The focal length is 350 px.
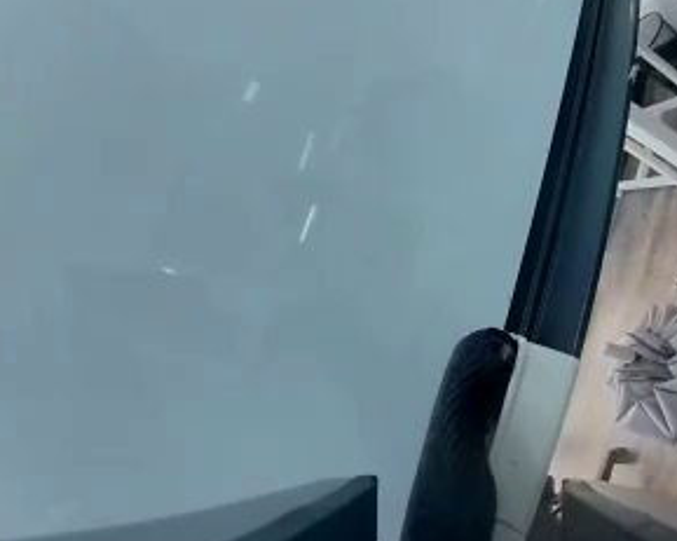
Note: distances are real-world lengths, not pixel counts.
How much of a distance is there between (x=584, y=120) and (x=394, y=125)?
99 mm

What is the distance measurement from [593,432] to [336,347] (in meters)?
1.174

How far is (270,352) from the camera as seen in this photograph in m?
0.153

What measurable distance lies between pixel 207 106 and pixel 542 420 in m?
0.188

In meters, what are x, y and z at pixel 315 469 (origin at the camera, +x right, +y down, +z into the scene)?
(-0.015, 0.085, 0.145)

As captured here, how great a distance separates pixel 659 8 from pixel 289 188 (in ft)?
5.513

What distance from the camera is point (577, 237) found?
13.3 centimetres

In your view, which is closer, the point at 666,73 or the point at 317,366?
the point at 317,366

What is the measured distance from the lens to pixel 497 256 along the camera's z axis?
15.2 cm

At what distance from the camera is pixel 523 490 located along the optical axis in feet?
0.236

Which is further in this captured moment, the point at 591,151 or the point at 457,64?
the point at 457,64

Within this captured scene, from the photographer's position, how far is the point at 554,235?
146 millimetres

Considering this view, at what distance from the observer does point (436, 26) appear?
6.63 inches

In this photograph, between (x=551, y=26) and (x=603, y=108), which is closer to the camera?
(x=603, y=108)

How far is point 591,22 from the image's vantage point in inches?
6.30

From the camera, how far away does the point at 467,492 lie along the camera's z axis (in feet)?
0.248

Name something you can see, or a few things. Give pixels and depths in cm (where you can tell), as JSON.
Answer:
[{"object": "eraser", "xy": [448, 441]}, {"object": "whiteboard", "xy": [188, 197], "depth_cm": 16.4}]

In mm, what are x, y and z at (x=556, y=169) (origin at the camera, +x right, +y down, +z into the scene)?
(104, -54, 152)
